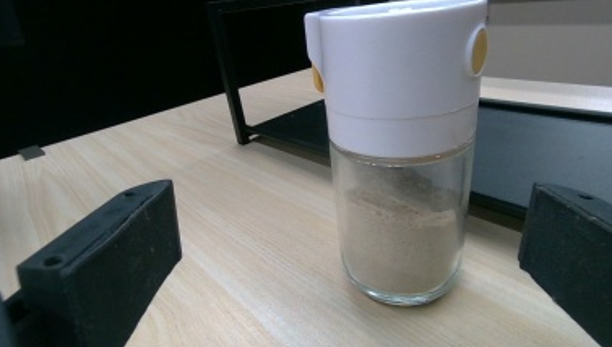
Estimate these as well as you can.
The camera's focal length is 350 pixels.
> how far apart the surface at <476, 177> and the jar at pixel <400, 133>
Best guess: 16.3 centimeters.
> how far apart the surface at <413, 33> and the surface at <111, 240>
Best guess: 10.1 centimeters.
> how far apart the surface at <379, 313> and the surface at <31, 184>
Best guess: 37.3 centimeters.
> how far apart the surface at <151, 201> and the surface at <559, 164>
Best guess: 28.9 centimeters.
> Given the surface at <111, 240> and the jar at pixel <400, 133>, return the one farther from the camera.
The jar at pixel <400, 133> is deeper.
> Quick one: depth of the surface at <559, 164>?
It's 26.0 centimeters away.
